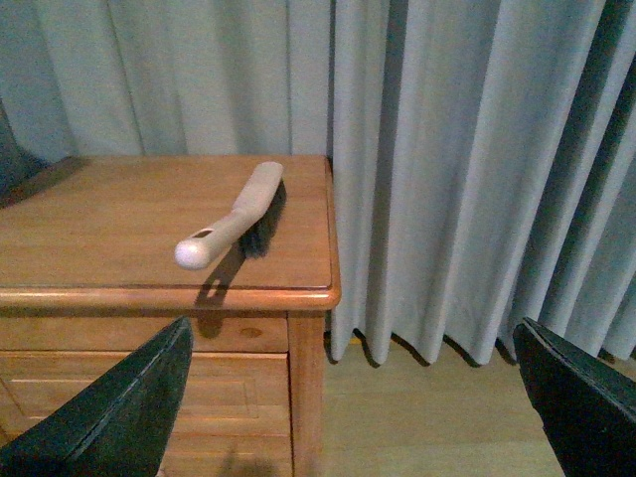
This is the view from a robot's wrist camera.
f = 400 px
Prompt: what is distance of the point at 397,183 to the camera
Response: 74.5 centimeters

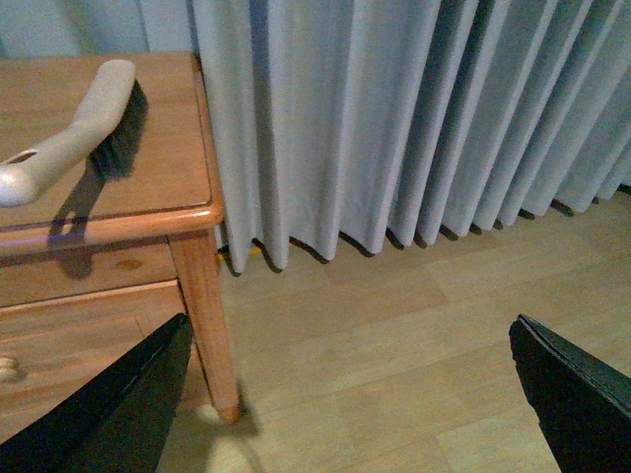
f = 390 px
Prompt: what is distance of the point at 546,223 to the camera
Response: 129.4 centimeters

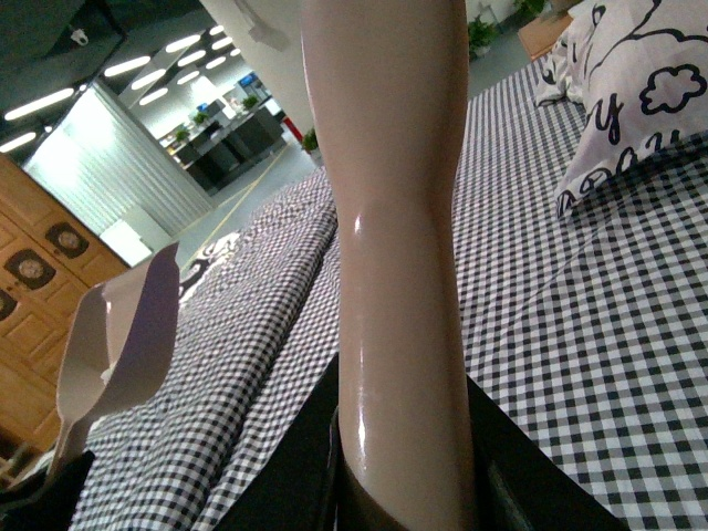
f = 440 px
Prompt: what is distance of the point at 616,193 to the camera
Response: 69.1 centimeters

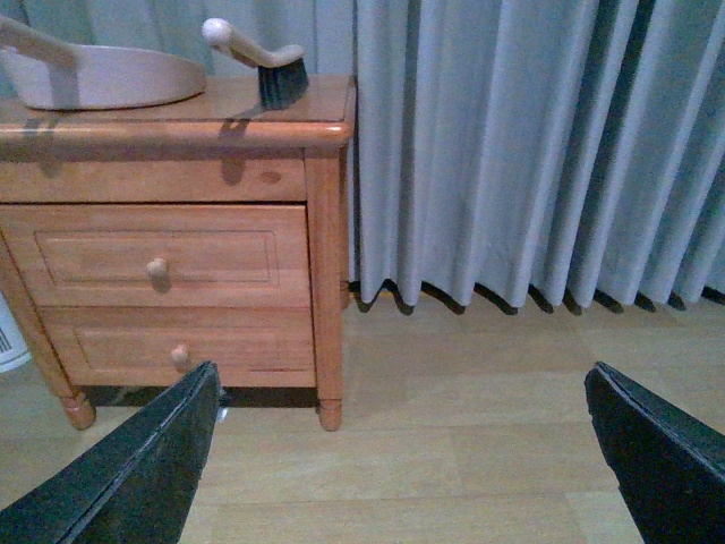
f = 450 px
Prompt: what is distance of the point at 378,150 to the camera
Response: 82.9 centimeters

